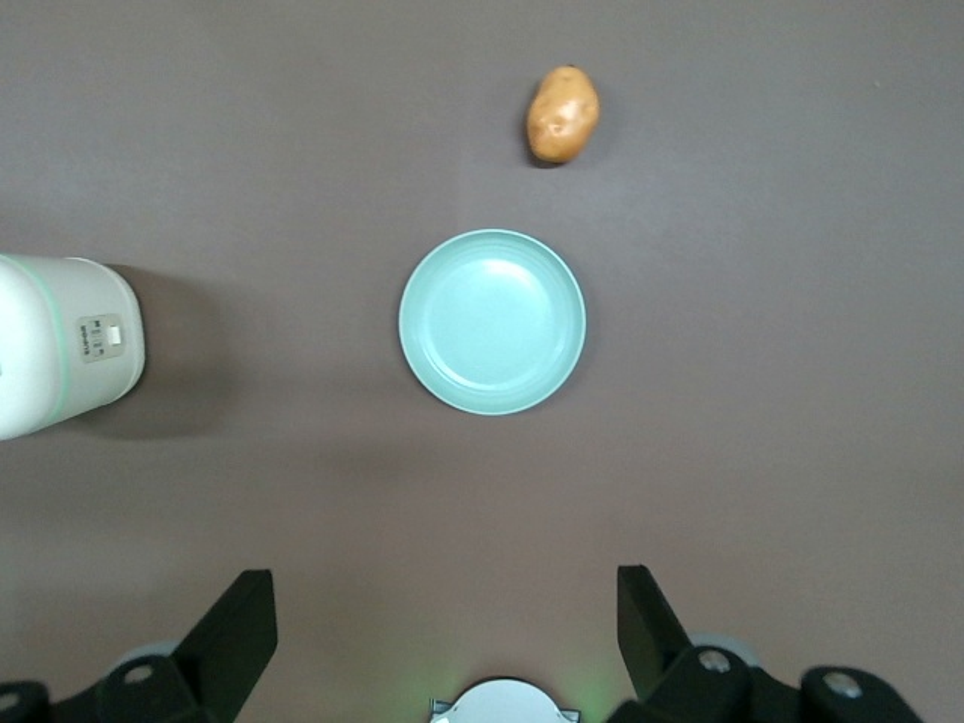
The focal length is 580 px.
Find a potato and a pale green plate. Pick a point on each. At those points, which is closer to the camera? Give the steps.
Potato: at (562, 113), depth ≈ 55.7 cm
Pale green plate: at (493, 320), depth ≈ 63.5 cm
Comparison: 55.7 < 63.5
Closer to the camera: potato
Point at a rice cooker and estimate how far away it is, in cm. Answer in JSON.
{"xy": [61, 362], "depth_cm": 50.0}
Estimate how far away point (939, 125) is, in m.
0.61
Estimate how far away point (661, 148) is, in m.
0.61
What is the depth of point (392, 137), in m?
0.61
